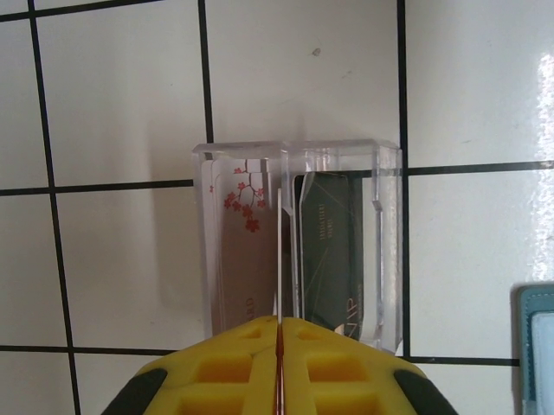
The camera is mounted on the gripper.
[INFO] real distance the point at x=260, y=258 to the dark green card at x=333, y=251 (inches): 1.4
[INFO] real distance the point at x=501, y=358 to the point at x=68, y=16 (inches): 11.7
[INFO] real distance the point at x=324, y=259 to the point at x=51, y=389 (inches): 8.0
